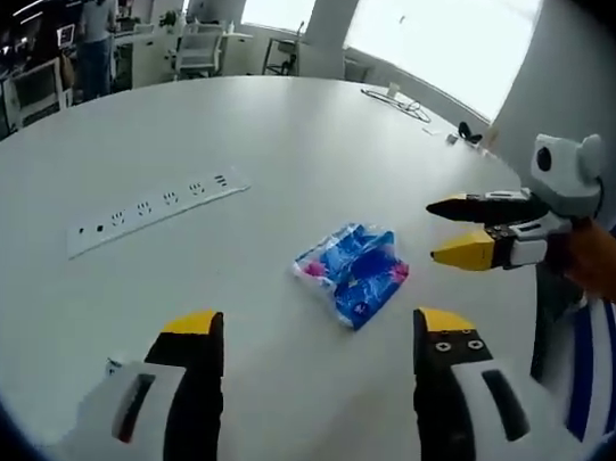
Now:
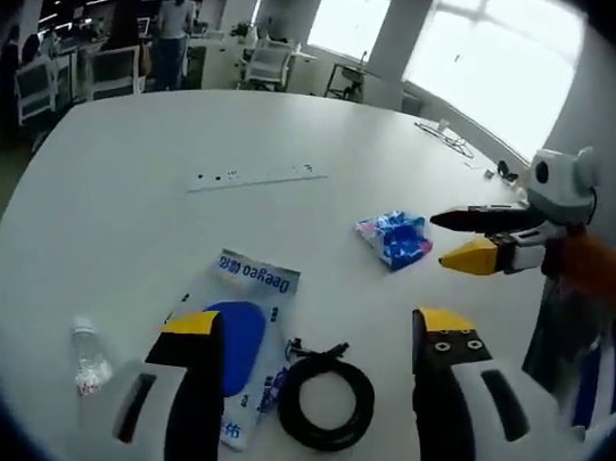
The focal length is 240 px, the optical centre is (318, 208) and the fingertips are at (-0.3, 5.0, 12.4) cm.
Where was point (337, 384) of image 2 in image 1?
out of view
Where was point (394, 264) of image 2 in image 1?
[356, 323]
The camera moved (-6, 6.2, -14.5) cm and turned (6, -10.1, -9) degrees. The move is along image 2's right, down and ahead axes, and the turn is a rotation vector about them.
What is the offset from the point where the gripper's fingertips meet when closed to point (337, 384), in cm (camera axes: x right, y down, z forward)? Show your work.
Match in image 1: out of view, so can't triangulate
Depth by eye ~ 20.5 cm
Right of the camera ~ 2.0 cm
Down from the camera ~ 18.7 cm
From the fingertips = (right, down, depth) - fingertips = (2.0, 18.7, 20.5) - (-0.3, 5.0, 12.4) = (2.3, 13.7, 8.1) cm
Would closing now pinch that exact spot? no
